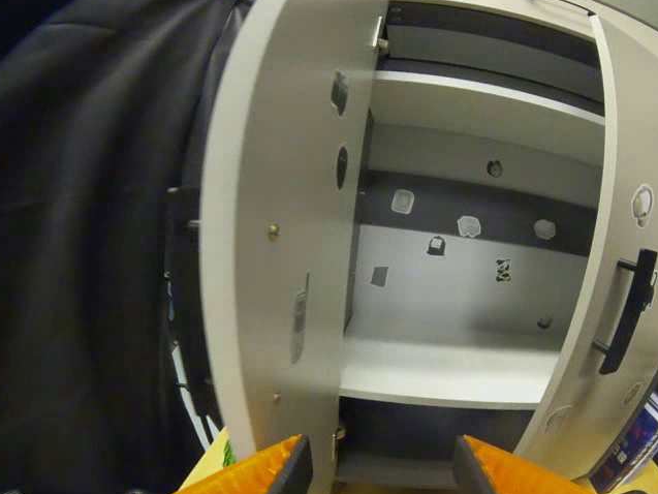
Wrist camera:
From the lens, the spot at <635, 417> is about 24.8 cm away.
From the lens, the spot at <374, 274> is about 64.5 cm away.
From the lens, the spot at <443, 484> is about 37.1 cm away.
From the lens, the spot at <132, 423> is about 55.9 cm away.
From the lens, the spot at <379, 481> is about 38.7 cm away.
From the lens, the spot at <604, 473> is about 32.5 cm away.
